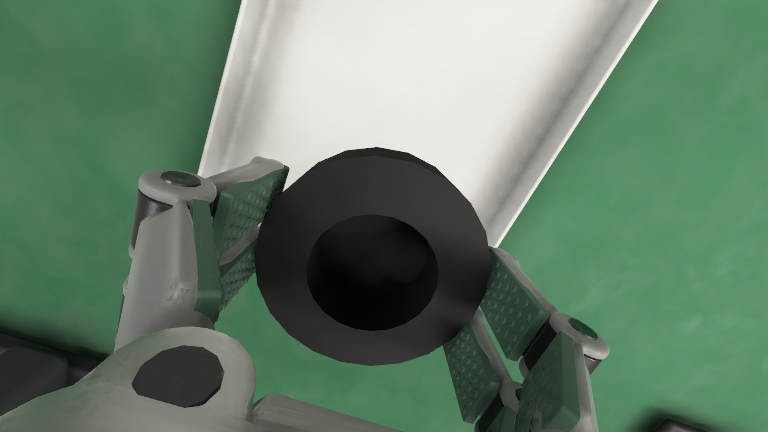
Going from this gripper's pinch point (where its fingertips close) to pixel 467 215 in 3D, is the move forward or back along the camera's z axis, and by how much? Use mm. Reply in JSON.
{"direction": "back", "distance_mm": 18}

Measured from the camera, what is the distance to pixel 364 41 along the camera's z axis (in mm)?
229

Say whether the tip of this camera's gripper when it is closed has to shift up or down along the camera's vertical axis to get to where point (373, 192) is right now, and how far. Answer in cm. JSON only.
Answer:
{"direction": "up", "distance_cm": 3.0}

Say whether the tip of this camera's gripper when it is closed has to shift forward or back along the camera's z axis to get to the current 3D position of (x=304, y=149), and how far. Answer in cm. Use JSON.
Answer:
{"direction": "forward", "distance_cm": 12.9}

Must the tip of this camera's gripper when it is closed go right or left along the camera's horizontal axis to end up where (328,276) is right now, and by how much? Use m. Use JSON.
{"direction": "left", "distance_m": 0.020}

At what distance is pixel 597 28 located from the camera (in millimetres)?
225

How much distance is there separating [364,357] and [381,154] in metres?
0.085

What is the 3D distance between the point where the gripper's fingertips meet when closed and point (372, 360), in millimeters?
40

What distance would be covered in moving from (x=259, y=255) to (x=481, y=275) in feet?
0.276

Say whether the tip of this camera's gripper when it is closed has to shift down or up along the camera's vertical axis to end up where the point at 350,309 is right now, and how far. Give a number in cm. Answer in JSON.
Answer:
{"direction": "down", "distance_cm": 1.9}

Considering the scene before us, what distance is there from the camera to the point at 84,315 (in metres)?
0.320

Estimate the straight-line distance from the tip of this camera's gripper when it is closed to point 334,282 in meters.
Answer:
0.025

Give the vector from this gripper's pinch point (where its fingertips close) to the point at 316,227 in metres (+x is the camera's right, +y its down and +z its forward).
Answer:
(-0.018, -0.017, -0.018)

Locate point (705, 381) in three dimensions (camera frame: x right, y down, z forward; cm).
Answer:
(36.3, 18.7, 34.6)

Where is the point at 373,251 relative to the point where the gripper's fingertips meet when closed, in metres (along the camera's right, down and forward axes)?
(0.001, -0.005, 0.013)

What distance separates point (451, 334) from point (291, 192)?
0.279 feet

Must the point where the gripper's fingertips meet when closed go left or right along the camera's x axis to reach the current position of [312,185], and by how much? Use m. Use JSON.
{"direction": "left", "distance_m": 0.019}

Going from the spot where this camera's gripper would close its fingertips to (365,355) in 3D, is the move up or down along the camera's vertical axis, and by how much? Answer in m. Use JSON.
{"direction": "down", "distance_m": 0.038}

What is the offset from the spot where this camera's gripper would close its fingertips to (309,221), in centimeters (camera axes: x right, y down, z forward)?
(-2.1, -1.9, -1.9)

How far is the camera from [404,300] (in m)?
0.136
